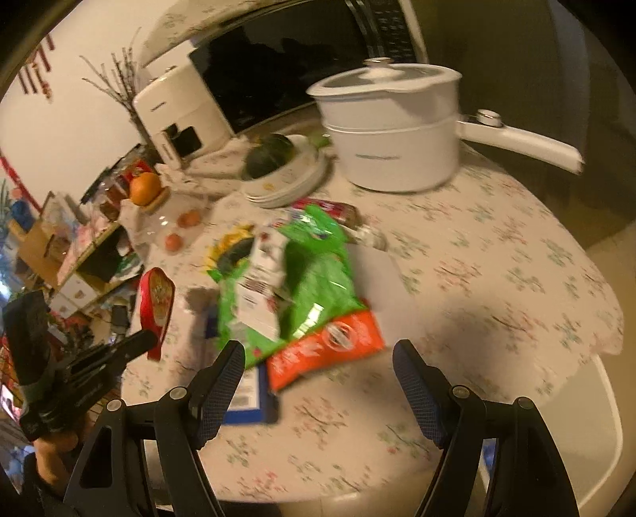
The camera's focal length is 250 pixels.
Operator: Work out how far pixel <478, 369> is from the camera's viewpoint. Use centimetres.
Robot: 18.3
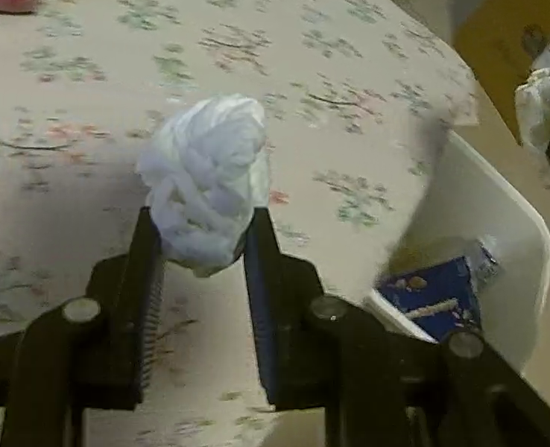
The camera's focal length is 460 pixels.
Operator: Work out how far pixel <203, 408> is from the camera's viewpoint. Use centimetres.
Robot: 21.1
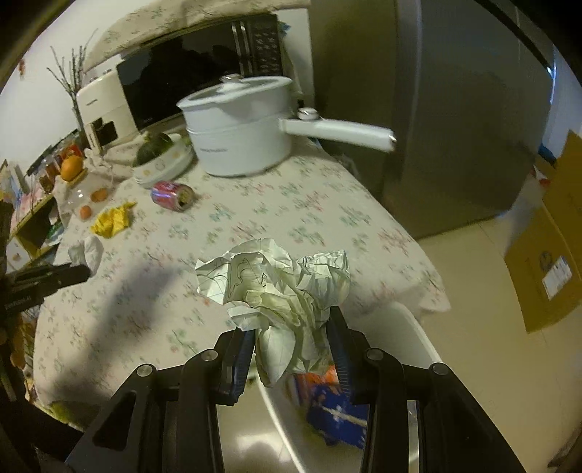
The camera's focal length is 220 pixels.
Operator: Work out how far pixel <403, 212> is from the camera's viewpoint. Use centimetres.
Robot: 52.2
